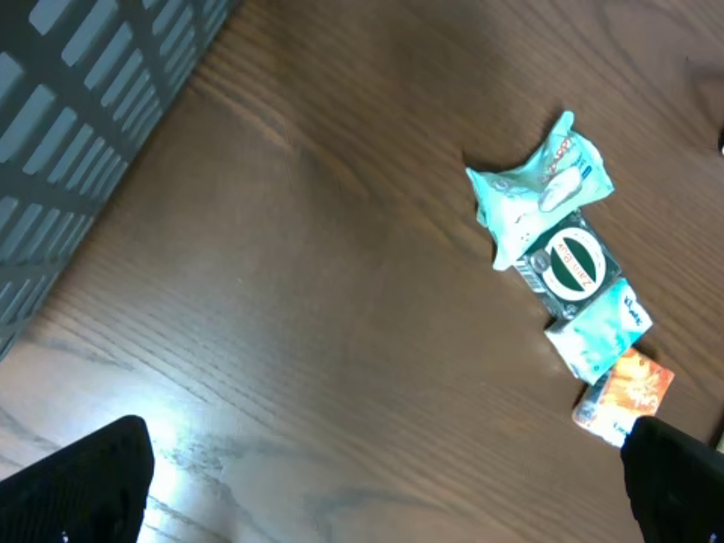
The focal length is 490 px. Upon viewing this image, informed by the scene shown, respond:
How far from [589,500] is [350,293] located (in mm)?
267

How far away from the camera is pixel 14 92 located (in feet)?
0.517

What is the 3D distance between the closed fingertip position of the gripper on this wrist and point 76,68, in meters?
0.178

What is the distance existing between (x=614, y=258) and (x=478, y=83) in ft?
0.605

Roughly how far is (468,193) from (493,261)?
0.186 ft

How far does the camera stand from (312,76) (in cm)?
35.5

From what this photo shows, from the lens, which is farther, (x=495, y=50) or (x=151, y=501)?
(x=495, y=50)

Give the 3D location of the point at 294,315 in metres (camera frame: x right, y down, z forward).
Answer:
(-0.047, 0.032, 0.352)

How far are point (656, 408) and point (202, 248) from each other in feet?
1.207

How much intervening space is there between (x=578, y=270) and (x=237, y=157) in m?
0.266

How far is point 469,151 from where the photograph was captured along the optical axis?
378mm

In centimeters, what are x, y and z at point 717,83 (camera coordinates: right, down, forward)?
(32.1, -17.0, 42.4)

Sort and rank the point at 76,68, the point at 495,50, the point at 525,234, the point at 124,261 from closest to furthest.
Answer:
the point at 76,68 → the point at 124,261 → the point at 525,234 → the point at 495,50

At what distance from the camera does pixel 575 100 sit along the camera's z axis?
15.60 inches

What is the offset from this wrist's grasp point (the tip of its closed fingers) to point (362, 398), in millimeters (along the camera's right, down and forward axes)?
(-2, 60, 267)

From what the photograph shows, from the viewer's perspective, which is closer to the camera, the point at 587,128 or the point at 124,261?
the point at 124,261

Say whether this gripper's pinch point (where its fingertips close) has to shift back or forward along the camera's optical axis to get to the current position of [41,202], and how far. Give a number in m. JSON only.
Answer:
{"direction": "forward", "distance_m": 0.128}

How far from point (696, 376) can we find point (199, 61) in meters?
0.479

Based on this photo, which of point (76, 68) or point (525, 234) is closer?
point (76, 68)

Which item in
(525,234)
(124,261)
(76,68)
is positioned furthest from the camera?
(525,234)

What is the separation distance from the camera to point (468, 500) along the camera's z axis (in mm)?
378

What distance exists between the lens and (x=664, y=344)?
41.3 centimetres

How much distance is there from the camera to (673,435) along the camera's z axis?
0.079 meters

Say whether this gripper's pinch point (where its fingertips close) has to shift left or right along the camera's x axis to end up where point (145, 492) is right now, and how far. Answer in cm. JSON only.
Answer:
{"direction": "left", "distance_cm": 4.7}

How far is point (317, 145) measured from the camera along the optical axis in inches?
13.99

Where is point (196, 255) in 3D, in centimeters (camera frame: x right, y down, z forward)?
(-11.2, -1.1, 34.0)

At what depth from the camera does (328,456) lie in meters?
0.357
